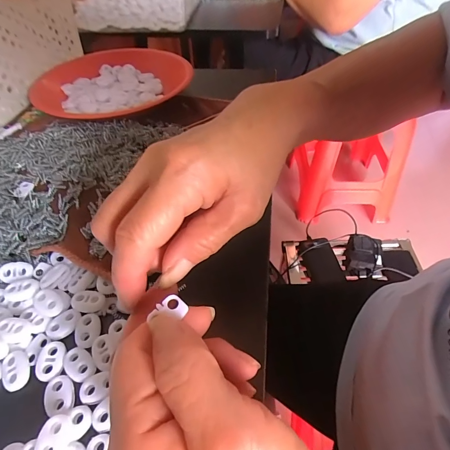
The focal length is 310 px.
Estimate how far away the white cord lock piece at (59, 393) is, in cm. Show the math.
Opposite edges: (59, 375), (59, 413)
Real size ≈ 2.2 cm
Size in pixels = 413 − 375 = 38 px
Distance = focal length × real size ÷ size in pixels = 310 × 2.2 ÷ 38 = 17.9 cm
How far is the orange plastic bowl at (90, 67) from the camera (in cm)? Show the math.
Opposite edges: (29, 98), (193, 70)
Real size ≈ 23.3 cm
Size in pixels = √((193 − 29)² + (98 − 70)²) = 166 px
Distance = focal length × real size ÷ size in pixels = 310 × 23.3 ÷ 166 = 43.5 cm
